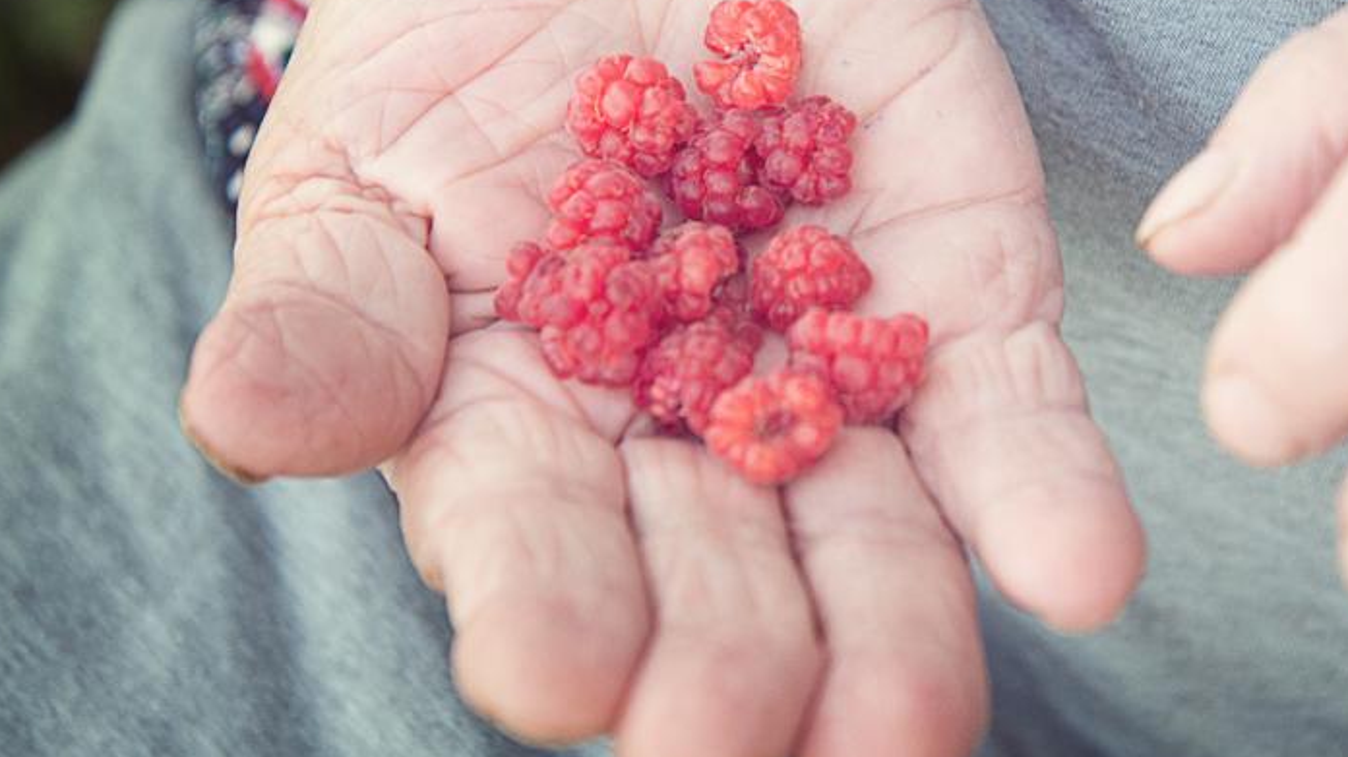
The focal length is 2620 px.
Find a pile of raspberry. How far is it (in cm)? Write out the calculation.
Position in the image: (702, 260)
Endpoints: (649, 60), (785, 479)
Apparent size = √((785 − 649)² + (479 − 60)²) = 441 px
True size ≈ 5.8 cm
Distance = focal length × true size ÷ apparent size = 2620 × 5.8 ÷ 441 = 34.5 cm
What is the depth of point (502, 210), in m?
0.344
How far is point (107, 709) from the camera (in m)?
0.362
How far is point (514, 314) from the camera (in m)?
0.331
